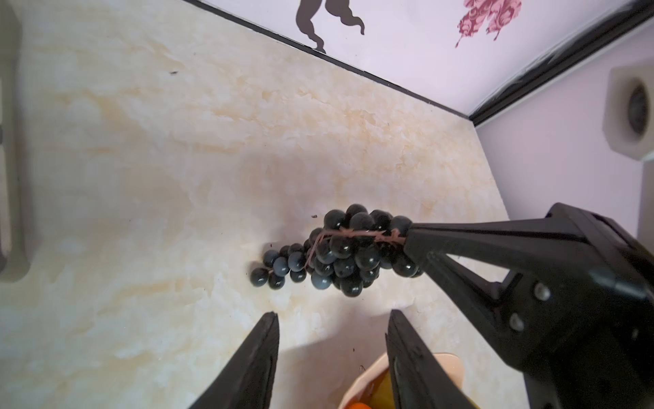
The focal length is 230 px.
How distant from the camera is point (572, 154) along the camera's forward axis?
550 millimetres

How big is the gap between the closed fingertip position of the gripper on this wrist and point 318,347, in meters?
0.196

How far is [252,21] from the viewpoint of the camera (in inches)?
15.48

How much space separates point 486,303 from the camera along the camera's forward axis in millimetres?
131

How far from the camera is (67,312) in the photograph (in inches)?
6.88

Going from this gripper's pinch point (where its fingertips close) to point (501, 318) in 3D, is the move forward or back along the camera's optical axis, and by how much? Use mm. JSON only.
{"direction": "forward", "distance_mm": 28}

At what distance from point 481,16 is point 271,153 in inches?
20.33

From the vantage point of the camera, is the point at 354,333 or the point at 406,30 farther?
the point at 406,30

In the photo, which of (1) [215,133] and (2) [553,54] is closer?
(1) [215,133]

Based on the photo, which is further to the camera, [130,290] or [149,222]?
[149,222]

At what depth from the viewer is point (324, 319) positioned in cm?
27.0

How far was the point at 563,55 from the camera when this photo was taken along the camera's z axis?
56.3 centimetres

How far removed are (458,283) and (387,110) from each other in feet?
1.365

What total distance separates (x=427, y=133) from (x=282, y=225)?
0.418 meters

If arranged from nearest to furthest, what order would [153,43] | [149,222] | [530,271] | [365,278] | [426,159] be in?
[530,271] → [365,278] → [149,222] → [153,43] → [426,159]

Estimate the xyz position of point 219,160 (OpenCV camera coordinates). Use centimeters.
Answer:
(-13.2, -3.8, 27.2)

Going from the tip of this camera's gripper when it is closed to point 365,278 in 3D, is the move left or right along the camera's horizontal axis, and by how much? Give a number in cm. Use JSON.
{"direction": "right", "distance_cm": 2.5}

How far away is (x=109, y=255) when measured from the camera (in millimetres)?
197

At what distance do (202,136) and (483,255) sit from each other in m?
0.293

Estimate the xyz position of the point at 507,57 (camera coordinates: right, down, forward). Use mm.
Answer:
(443, -324, 575)

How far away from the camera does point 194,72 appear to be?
29.3cm

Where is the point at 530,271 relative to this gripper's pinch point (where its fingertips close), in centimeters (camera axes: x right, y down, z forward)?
(9.0, -1.8, 0.8)

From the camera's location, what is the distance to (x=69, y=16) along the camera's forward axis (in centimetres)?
24.3

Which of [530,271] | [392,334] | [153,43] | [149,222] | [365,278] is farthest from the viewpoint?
[153,43]

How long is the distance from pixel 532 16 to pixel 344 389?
74.0cm

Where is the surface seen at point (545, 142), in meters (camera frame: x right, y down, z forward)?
(0.557, -0.125, 0.594)

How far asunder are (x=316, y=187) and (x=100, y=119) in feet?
0.788
